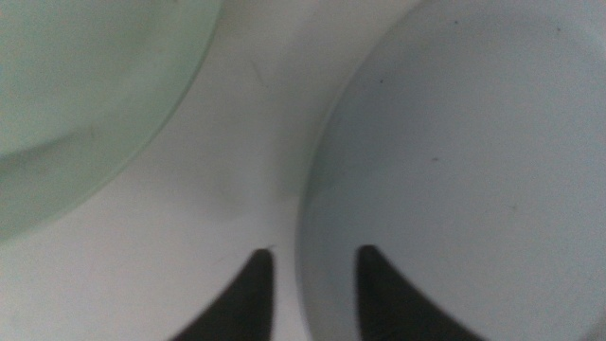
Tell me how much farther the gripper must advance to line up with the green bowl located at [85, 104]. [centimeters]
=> Approximately 2.6 cm
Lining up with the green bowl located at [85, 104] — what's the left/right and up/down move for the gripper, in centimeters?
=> 6.9 cm left, then 4.2 cm up
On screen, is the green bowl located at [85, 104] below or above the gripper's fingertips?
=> Above
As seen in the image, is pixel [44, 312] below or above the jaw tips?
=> Below
